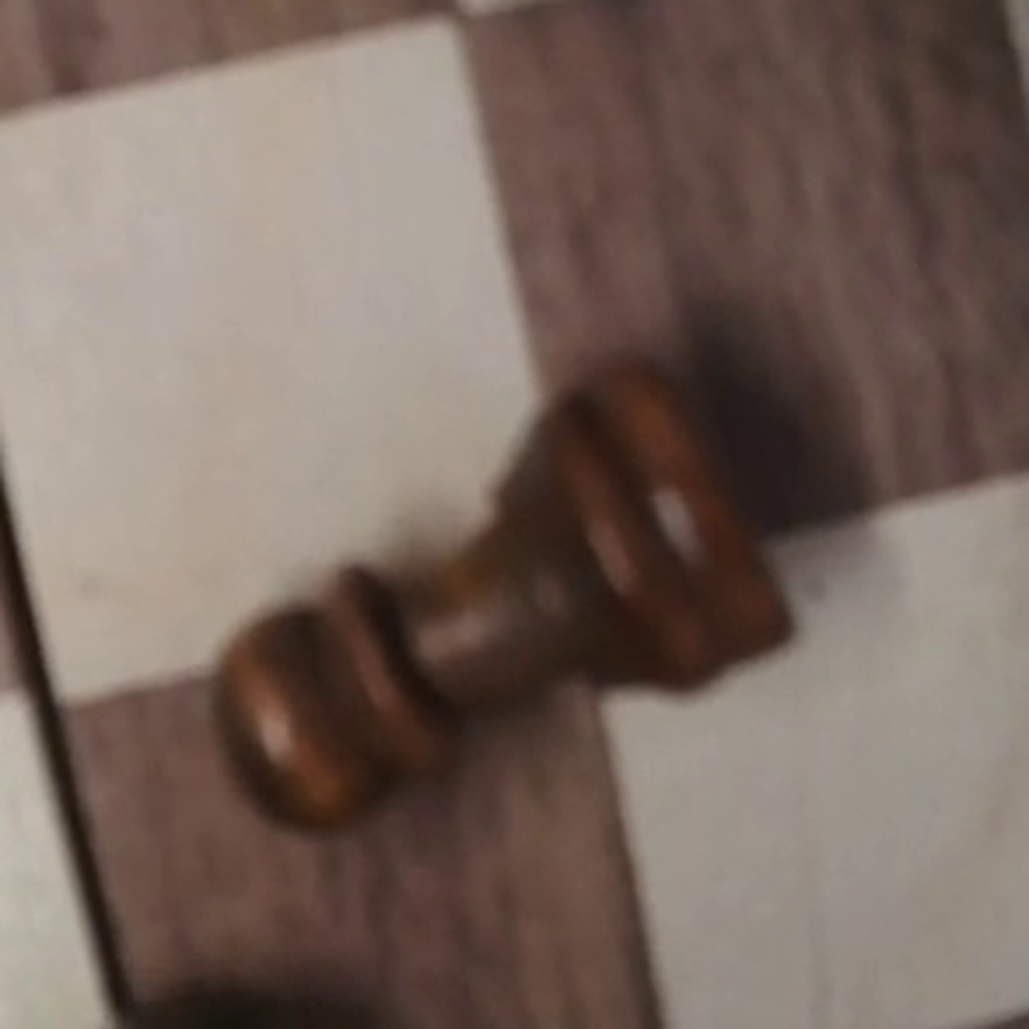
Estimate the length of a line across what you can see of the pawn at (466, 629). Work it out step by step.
Actual size ≈ 2.7 cm
Endpoints: (228, 754), (724, 494)
Apparent size = √((724 - 228)² + (754 - 494)²) = 560 px
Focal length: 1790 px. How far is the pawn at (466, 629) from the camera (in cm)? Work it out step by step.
Distance = focal length · actual size / apparent size = 1790 · 2.7 / 560 = 8.6 cm
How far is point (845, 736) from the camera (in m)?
0.09
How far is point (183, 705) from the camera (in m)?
0.09
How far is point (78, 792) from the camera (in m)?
0.09
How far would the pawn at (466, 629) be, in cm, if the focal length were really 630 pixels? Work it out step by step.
Distance = focal length · actual size / apparent size = 630 · 2.7 / 560 = 3.0 cm
